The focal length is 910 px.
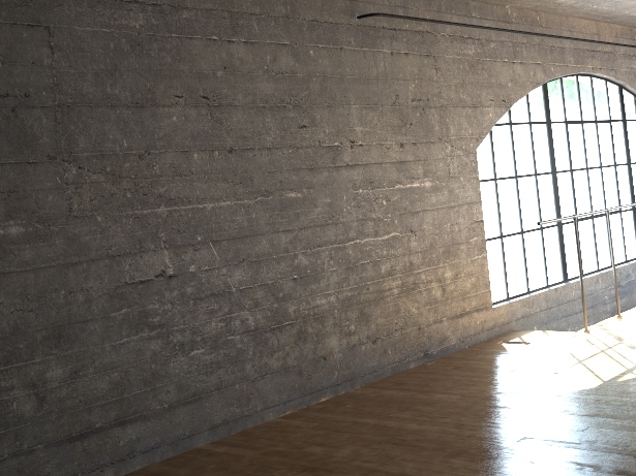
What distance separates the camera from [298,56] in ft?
17.4

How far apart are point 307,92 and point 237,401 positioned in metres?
1.79

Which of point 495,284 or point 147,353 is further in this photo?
point 495,284

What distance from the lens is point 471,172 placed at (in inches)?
260

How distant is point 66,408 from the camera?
4.20m

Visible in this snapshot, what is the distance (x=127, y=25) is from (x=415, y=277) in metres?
2.59

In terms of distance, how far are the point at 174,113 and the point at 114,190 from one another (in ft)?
1.76

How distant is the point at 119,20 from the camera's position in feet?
14.5

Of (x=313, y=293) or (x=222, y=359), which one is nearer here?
(x=222, y=359)

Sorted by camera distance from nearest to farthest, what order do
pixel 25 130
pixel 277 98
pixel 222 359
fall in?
pixel 25 130
pixel 222 359
pixel 277 98

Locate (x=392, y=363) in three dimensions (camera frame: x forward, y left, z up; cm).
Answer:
(585, -47, -79)

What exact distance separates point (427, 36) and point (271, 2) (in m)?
1.52

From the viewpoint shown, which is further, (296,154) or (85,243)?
(296,154)

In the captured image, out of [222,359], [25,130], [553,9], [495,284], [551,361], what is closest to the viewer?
[25,130]

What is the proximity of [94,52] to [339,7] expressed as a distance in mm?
1830

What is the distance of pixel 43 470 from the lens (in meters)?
4.11

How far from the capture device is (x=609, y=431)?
4.16 metres

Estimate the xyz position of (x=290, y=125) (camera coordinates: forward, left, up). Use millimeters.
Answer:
(5247, 162, 649)

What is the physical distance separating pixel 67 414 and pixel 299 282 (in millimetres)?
1541

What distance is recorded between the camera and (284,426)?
4902mm

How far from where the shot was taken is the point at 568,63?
7.79 m

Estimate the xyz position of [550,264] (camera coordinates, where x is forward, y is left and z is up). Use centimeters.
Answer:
(3341, -856, -100)

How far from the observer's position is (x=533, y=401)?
4.82 meters
